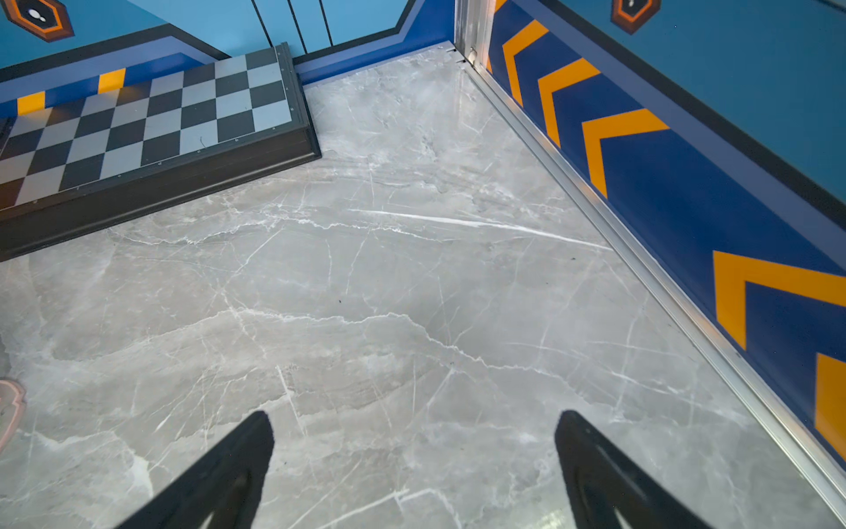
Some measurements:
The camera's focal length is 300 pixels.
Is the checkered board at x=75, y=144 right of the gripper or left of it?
left

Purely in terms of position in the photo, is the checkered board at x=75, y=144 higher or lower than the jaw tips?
higher

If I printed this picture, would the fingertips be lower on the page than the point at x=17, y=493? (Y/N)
N

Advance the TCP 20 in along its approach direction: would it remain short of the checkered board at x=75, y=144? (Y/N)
N

